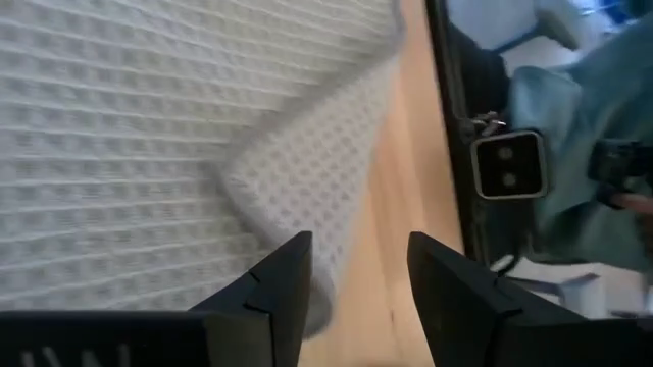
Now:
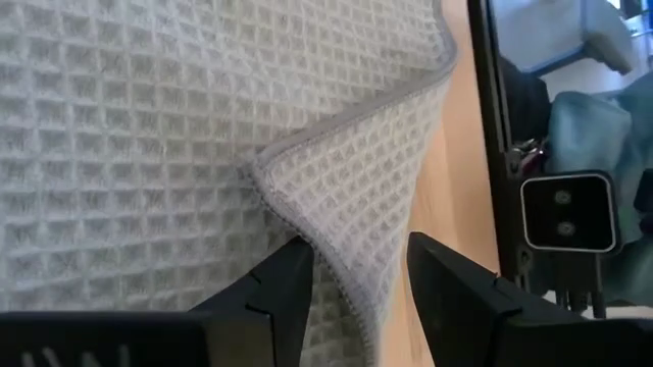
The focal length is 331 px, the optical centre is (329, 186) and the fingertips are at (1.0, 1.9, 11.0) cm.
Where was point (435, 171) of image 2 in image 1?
[398, 137]
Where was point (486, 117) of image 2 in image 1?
[442, 88]
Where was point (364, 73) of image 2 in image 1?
[323, 59]
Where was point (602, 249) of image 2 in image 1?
[535, 193]
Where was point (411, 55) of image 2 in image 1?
[364, 41]
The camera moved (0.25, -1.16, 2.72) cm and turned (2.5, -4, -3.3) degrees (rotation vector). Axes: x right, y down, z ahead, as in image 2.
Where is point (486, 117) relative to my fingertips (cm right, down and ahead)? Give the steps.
In image 1: (442, 88)
Lens distortion: small
With the camera's turn undone = (442, 88) rotated by (-2.5, 4, 3.3) degrees = (472, 108)
Disparity in x = 472 - 486 = -14 px
Pixels from centre = 472 - 329 = 143 px
Depth = (focal length * move right - pixels from centre * move ahead) / disparity = (331 * 0.25 - 143 * 2.72) / (-14) = (82.75 - 388.96) / (-14) = -306.21 / (-14) = 21.9 cm
Right of the camera = (x - centre x) * depth / focal length = (486 - 329) * 21.9 / 331 = 10.4 cm
Down from the camera = (y - centre y) * depth / focal length = (117 - 186) * 21.9 / 331 = -4.6 cm
From the fingertips = (right, down, depth) - fingertips = (10.4, -4.6, 21.9) - (1.0, 1.9, 11.0) = (9.4, -6.5, 10.9) cm
Between the fingers? no
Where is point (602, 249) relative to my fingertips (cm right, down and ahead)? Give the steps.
In image 1: (535, 193)
Lens distortion: small
With the camera's turn undone = (535, 193) rotated by (-2.5, 4, 3.3) degrees = (568, 221)
Disparity in x = 568 - 602 = -34 px
Pixels from centre = 568 - 329 = 239 px
Depth = (focal length * move right - pixels from centre * move ahead) / disparity = (331 * 0.25 - 239 * 2.72) / (-34) = (82.75 - 650.08) / (-34) = -567.33 / (-34) = 16.7 cm
Right of the camera ≈ 14.0 cm
Down from the camera ≈ 3.2 cm
From the fingertips = (right, down, depth) - fingertips = (14.0, 3.2, 16.7) - (1.0, 1.9, 11.0) = (13.0, 1.3, 5.7) cm
Between the fingers? no
